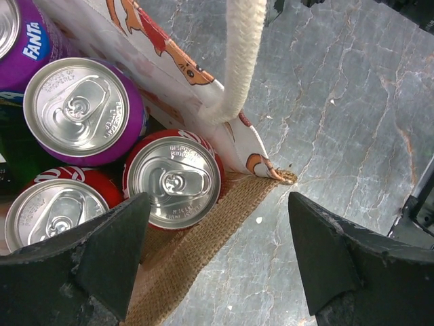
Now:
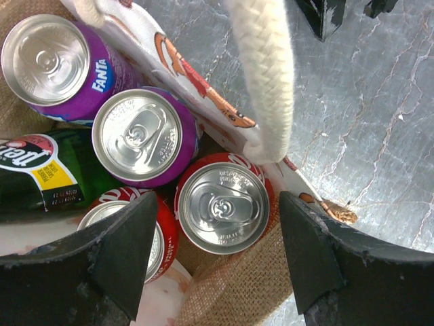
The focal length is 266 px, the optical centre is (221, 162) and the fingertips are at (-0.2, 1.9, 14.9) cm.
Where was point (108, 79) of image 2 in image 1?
[43, 45]
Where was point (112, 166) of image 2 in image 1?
[50, 142]
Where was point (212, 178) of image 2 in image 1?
[163, 153]
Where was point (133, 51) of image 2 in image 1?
[72, 18]
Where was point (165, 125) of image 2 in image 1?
[110, 98]
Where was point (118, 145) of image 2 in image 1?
[56, 118]
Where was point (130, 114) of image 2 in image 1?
[69, 85]
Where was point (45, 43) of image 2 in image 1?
out of view
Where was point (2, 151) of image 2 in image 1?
out of view
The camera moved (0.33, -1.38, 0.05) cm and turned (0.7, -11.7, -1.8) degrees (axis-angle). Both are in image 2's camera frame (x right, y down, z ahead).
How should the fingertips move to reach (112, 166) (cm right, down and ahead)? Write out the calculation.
In image 1: (50, 142)
Lens distortion: small
Corrected for the turn = (50, 142) rotated by (-0.7, 11.7, 1.8) degrees = (119, 143)
Shift in y = 143 - 166 = -23 px
Pixels from centre = 143 - 162 = -19 px
Depth = (focal length × move down - pixels from centre × move ahead) / shift = (266 × (-1.38) - (-19) × 0.05) / (-23) = (-367.08 - (-0.95)) / (-23) = -366.13 / (-23) = 15.9 cm
Right of the camera = (x - centre x) × depth / focal length = (112 - 221) × 15.9 / 266 = -6.5 cm
Down from the camera = (y - centre y) × depth / focal length = (166 - 162) × 15.9 / 266 = 0.2 cm
From the fingertips = (right, down, depth) - fingertips = (-6.5, 0.2, 15.9) - (-0.2, 1.9, 14.9) = (-6.3, -1.7, 1.0) cm
Between the fingers? no
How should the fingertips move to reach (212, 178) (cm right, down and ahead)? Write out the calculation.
In image 1: (163, 153)
Lens distortion: small
Corrected for the turn = (163, 153) rotated by (-0.7, 11.7, 1.8) degrees = (218, 155)
Shift in y = 155 - 178 = -23 px
Pixels from centre = 155 - 162 = -7 px
Depth = (focal length × move down - pixels from centre × move ahead) / shift = (266 × (-1.38) - (-7) × 0.05) / (-23) = (-367.08 - (-0.35)) / (-23) = -366.73 / (-23) = 15.9 cm
Right of the camera = (x - centre x) × depth / focal length = (212 - 221) × 15.9 / 266 = -0.5 cm
Down from the camera = (y - centre y) × depth / focal length = (178 - 162) × 15.9 / 266 = 1.0 cm
From the fingertips = (right, down, depth) - fingertips = (-0.5, 1.0, 15.9) - (-0.2, 1.9, 14.9) = (-0.3, -0.9, 1.0) cm
Between the fingers? maybe
